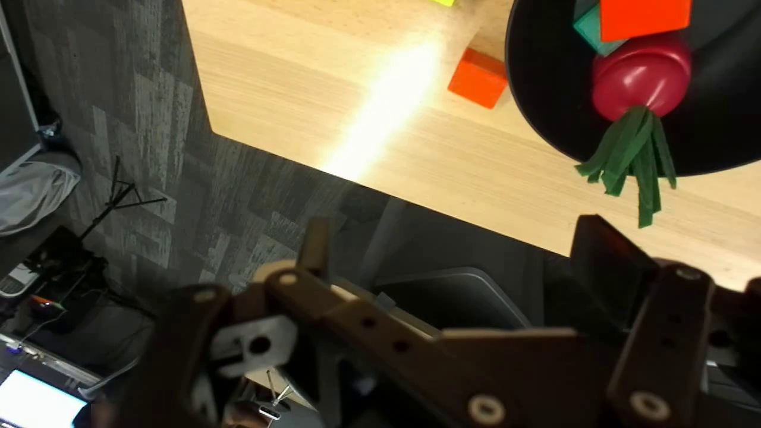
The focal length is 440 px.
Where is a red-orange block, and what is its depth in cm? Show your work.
Location: (479, 79)
Edge pixels: (456, 67), (503, 89)
Apparent span = √((503 − 456)² + (89 − 67)²) = 52 px
Physical span ≈ 3.7 cm
Distance = focal length × physical span ÷ apparent span = 440 × 3.7 ÷ 52 = 31.3 cm
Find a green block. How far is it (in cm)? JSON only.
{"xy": [587, 24], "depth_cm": 24.0}
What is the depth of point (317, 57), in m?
0.37
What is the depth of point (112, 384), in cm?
331.1
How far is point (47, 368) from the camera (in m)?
3.72
